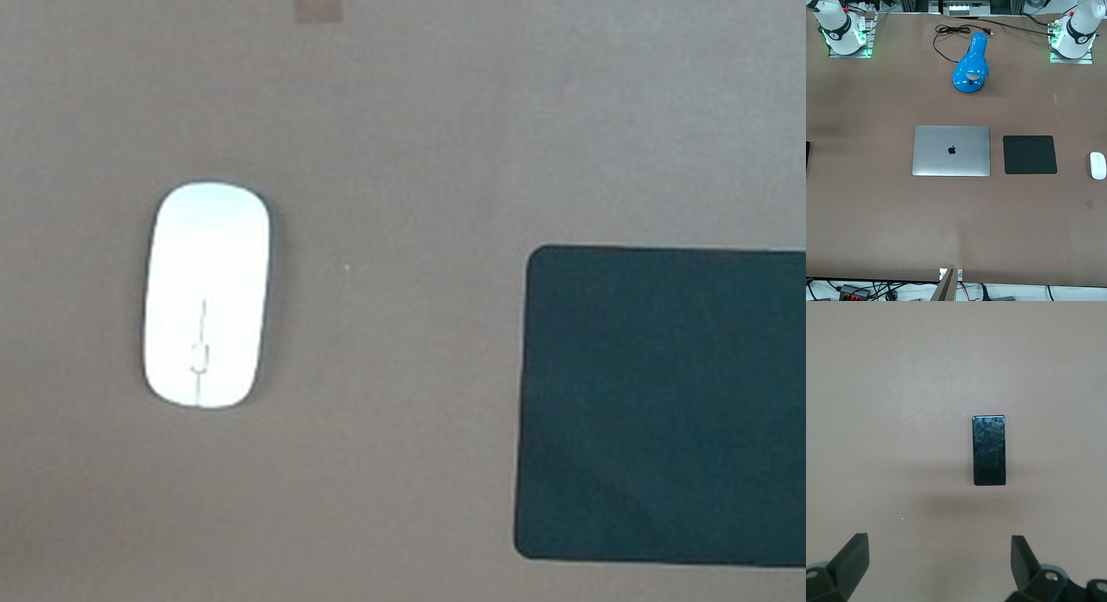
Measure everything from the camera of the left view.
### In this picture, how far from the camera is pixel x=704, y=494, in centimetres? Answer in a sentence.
Relative to the camera, pixel x=704, y=494 sits at a depth of 59.1 cm.

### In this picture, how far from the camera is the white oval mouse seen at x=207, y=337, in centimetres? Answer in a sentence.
Relative to the camera, the white oval mouse seen at x=207, y=337 sits at a depth of 54.8 cm.

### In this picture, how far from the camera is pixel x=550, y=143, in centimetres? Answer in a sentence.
Relative to the camera, pixel x=550, y=143 sits at a depth of 56.5 cm.

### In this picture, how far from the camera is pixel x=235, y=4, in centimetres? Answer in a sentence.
Relative to the camera, pixel x=235, y=4 sits at a depth of 54.2 cm.

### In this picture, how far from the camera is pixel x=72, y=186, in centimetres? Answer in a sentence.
Relative to the camera, pixel x=72, y=186 sits at a depth of 54.2 cm.

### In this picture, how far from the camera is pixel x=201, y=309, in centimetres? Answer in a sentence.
Relative to the camera, pixel x=201, y=309 sits at a depth of 54.6 cm.

